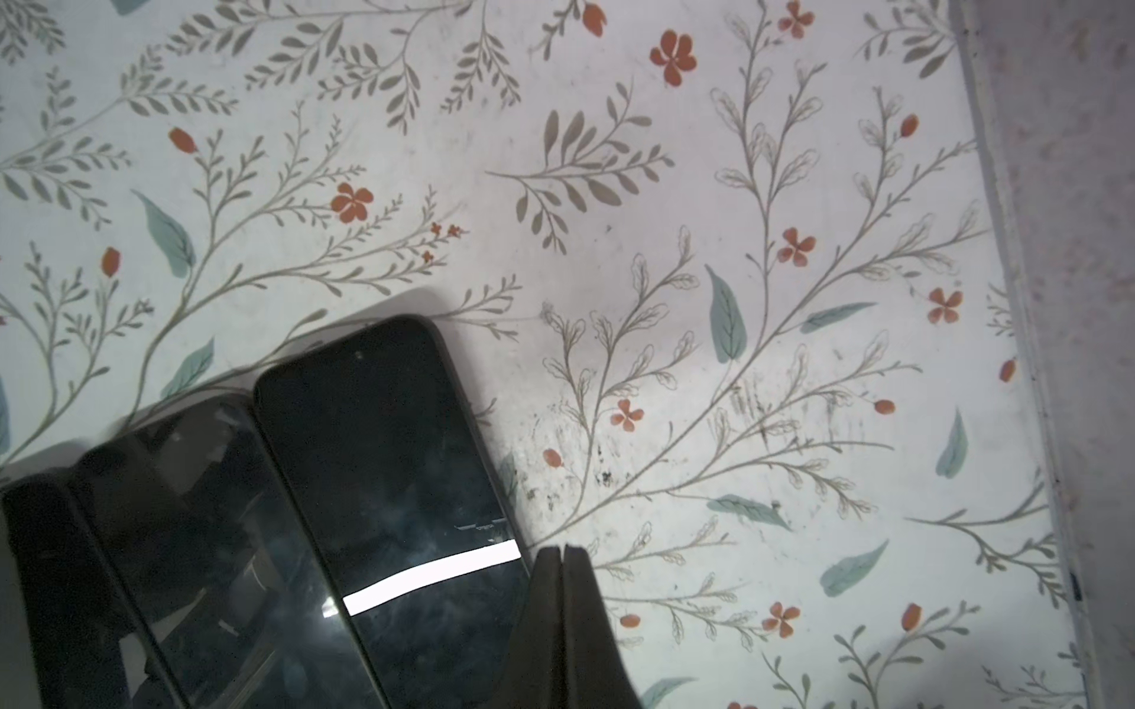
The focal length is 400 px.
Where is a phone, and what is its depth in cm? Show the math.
Pixel: (368, 429)
Edge pixels: (323, 557), (496, 486)
Apparent size = sqrt((496 - 323)^2 + (557 - 486)^2) = 187 px
Real size ≈ 7.0 cm
Distance = focal length * real size / apparent size = 400 * 7.0 / 187 = 15.0 cm
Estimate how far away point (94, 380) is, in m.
0.151
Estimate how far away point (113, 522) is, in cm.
14.6
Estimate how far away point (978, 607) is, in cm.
16.4
